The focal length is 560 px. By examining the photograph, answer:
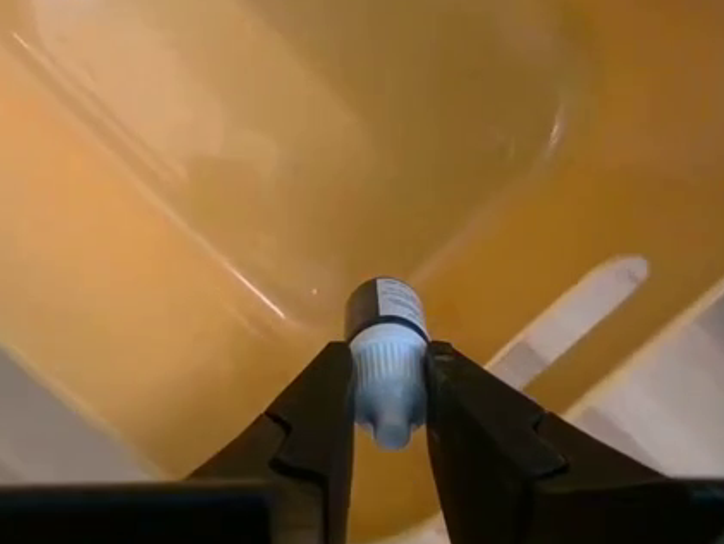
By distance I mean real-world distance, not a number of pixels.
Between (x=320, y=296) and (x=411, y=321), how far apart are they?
7.0cm

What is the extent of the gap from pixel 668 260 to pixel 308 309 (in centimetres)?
10.4

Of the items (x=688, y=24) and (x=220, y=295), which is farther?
(x=220, y=295)

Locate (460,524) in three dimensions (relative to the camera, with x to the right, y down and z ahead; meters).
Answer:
(0.014, 0.037, 0.082)

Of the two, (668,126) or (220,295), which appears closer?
(668,126)

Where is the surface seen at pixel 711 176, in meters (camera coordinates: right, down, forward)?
(0.068, -0.019, 0.111)

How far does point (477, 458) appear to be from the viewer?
0.074 m

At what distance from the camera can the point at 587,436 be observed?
0.225 ft

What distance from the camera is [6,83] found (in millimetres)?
155

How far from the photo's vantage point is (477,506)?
2.95 inches

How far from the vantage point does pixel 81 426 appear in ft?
0.613

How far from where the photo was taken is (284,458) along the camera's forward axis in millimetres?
62

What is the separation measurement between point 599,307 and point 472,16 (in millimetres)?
99

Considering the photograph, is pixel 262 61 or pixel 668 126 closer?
pixel 668 126

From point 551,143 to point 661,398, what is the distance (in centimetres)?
9.9

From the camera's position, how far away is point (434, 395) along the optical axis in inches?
3.60

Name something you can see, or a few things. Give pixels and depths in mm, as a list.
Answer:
- yellow bin (296,164): 165 mm

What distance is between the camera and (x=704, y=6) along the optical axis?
117 mm
